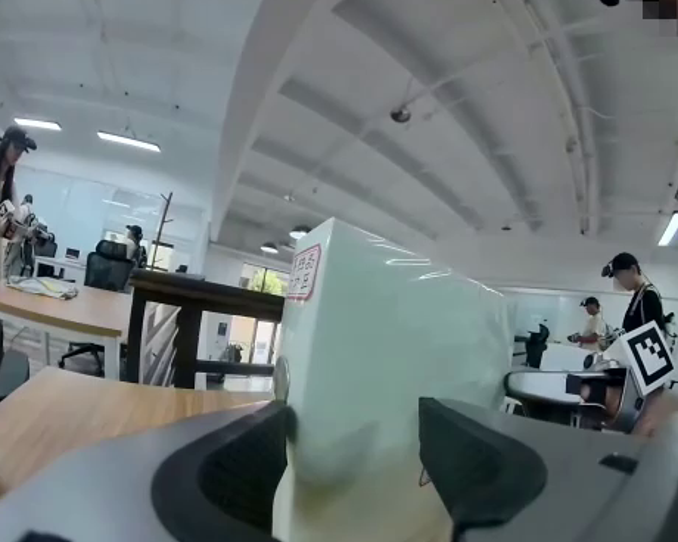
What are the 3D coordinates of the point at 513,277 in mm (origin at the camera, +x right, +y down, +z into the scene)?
(4369, 93, 4683)

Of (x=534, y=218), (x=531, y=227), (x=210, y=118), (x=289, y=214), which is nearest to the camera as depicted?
(x=210, y=118)

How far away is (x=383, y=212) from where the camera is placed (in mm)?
5693

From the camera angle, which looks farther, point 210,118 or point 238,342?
point 238,342

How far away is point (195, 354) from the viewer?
56.8 cm

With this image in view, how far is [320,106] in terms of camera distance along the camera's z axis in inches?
115.98

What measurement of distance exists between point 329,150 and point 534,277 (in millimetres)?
5432

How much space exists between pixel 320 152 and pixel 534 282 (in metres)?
5.615

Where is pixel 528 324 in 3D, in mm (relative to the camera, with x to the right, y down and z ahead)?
(4841, 1307, 4494)

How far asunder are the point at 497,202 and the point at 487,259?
1.772 metres

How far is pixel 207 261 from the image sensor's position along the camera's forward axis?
22.445ft

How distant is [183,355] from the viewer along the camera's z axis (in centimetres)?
54.9

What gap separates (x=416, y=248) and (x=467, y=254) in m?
1.749

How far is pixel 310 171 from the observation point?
177.84 inches

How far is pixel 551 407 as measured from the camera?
14.0cm

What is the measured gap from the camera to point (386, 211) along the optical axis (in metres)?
5.639

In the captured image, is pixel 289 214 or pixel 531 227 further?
pixel 289 214

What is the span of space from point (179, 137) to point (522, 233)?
800.1 centimetres

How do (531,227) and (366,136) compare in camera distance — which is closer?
(366,136)

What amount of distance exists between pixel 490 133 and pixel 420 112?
1041 millimetres

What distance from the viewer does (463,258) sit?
5.827m

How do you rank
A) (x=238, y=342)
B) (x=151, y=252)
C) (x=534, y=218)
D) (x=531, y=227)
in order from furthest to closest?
1. (x=238, y=342)
2. (x=151, y=252)
3. (x=531, y=227)
4. (x=534, y=218)

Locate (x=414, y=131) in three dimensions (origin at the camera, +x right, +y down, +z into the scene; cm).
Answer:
(112.7, -217.8, 307.8)
